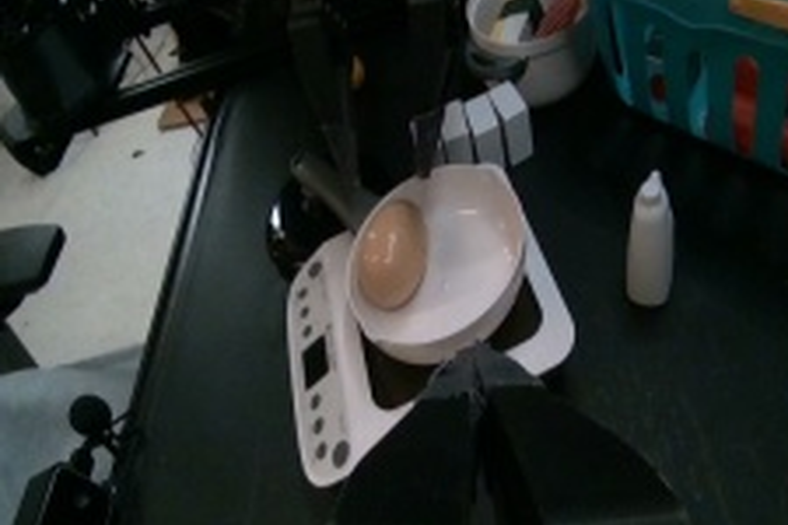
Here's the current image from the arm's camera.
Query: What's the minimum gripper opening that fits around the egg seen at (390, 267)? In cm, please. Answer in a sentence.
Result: The physical width of the egg seen at (390, 267) comes out to 4.1 cm.
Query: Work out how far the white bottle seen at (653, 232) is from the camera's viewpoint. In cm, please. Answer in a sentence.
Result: The depth at the white bottle seen at (653, 232) is 31.7 cm.
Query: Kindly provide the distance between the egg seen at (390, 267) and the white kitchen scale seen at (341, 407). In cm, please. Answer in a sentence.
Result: Taking depth into account, the egg seen at (390, 267) and the white kitchen scale seen at (341, 407) are 7.0 cm apart.
